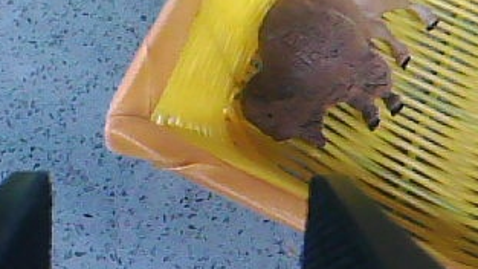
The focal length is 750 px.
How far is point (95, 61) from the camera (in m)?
0.330
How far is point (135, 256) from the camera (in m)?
0.294
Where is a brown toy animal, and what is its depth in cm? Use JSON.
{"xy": [322, 61], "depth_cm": 28.7}
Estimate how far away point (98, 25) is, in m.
0.338
